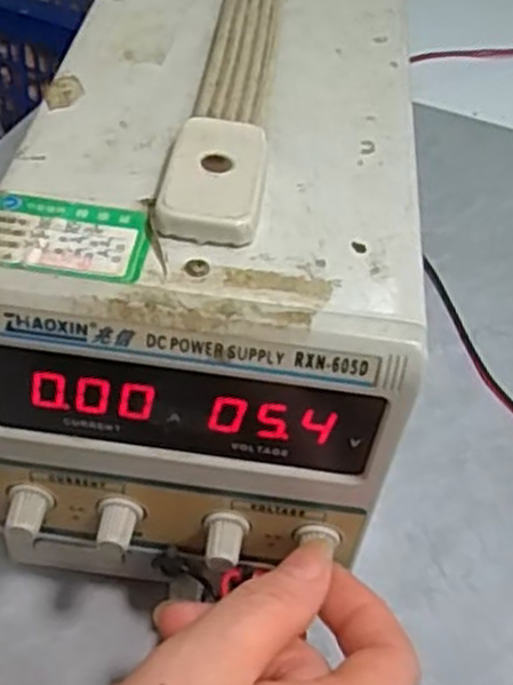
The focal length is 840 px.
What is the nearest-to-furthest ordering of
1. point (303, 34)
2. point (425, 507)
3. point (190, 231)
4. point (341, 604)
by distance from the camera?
point (190, 231), point (341, 604), point (303, 34), point (425, 507)

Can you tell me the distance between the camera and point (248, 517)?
27.1 cm

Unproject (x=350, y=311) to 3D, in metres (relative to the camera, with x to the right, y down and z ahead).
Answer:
(0.025, -0.008, 0.223)

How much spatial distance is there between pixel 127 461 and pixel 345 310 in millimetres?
85

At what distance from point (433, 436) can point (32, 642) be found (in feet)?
0.650

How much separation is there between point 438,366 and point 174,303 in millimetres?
235

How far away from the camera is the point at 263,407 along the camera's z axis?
0.237 metres

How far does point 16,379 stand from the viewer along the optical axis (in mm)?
236

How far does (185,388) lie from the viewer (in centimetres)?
23.3

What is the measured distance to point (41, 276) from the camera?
22.0cm

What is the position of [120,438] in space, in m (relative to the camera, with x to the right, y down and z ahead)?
(-0.041, 0.029, 0.251)

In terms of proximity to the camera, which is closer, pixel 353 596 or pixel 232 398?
pixel 232 398

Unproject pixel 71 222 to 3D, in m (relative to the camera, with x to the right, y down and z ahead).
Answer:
(-0.052, -0.034, 0.235)

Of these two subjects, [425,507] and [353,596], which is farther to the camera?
[425,507]

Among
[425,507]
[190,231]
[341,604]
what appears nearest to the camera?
[190,231]

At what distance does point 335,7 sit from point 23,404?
208 millimetres

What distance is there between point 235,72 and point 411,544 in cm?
20.1

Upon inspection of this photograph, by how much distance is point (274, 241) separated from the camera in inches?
9.42

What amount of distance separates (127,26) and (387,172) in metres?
0.120

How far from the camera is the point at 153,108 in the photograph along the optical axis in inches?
10.96

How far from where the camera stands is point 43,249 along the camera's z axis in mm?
226

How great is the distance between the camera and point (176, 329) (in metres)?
0.218

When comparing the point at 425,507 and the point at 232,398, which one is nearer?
the point at 232,398
